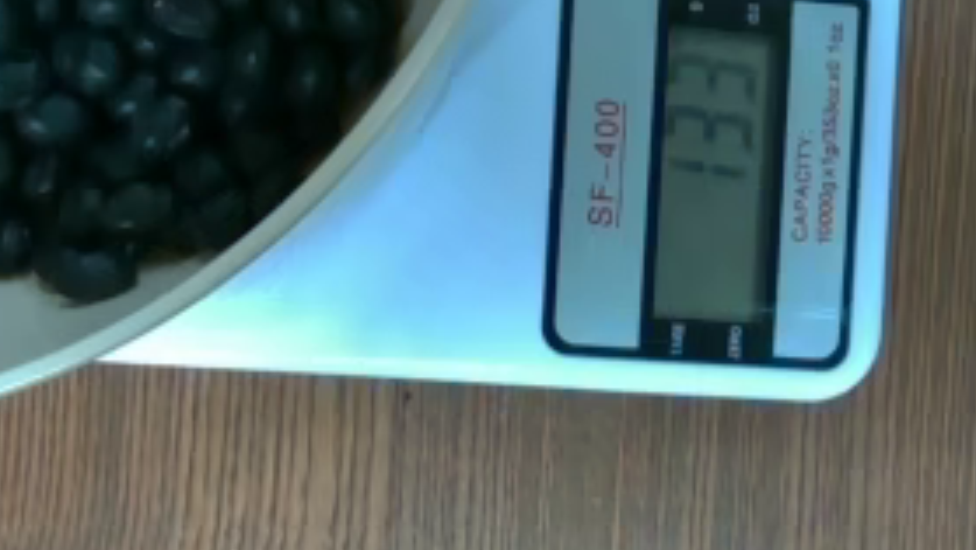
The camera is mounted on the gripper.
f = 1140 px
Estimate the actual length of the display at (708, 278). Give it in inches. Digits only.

2.0

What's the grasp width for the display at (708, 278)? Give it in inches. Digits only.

0.8

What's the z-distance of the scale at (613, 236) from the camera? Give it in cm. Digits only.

20.0

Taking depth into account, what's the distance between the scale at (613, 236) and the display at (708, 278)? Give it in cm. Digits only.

1.8

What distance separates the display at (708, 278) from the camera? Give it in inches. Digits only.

8.0

